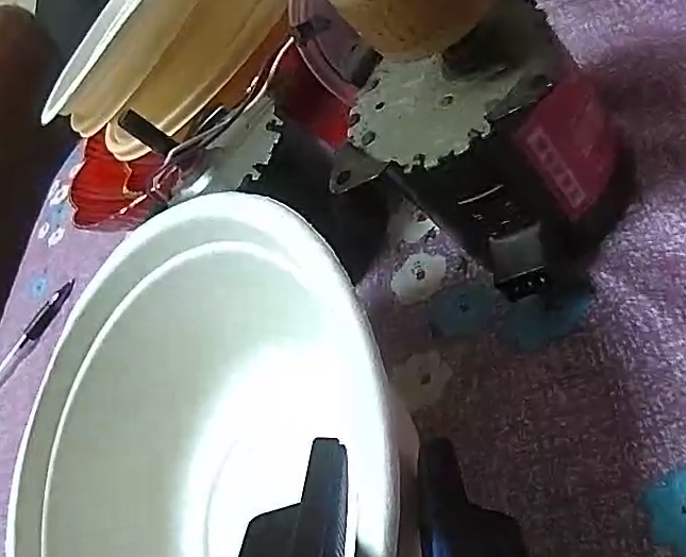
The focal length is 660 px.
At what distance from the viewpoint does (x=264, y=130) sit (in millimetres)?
204

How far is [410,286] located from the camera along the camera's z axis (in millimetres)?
202

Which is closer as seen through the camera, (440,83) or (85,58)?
(440,83)

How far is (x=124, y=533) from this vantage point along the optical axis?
19.0cm

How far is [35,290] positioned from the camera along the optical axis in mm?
466

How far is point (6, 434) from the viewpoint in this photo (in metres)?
0.39

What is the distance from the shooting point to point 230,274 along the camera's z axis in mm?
177

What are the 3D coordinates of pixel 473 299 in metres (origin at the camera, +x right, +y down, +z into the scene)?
(0.037, 0.006, 0.182)

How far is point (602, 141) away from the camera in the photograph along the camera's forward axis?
0.15 meters

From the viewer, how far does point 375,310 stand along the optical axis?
20.7 centimetres

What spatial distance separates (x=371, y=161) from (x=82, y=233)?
1.148ft

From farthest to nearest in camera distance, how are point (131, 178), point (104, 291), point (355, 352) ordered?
1. point (131, 178)
2. point (104, 291)
3. point (355, 352)

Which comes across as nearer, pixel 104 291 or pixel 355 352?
pixel 355 352

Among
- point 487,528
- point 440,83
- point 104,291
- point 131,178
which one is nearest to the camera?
point 487,528

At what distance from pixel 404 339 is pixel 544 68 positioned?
91mm

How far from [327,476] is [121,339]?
112 mm

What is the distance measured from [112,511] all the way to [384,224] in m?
0.13

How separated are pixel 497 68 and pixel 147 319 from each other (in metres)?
0.12

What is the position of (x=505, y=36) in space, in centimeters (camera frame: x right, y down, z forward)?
(3.5, -5.3, 13.4)

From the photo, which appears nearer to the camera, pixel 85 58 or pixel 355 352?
pixel 355 352

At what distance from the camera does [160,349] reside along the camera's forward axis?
0.639ft

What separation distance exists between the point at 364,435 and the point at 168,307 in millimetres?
103

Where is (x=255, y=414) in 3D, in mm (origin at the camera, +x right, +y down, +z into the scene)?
(-26, 39, 188)
